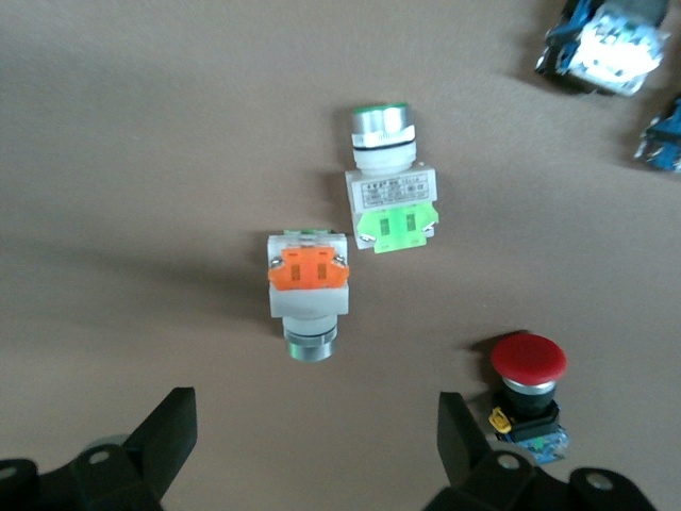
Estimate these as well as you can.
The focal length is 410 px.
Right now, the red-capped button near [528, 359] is 13 cm from the gripper tips.
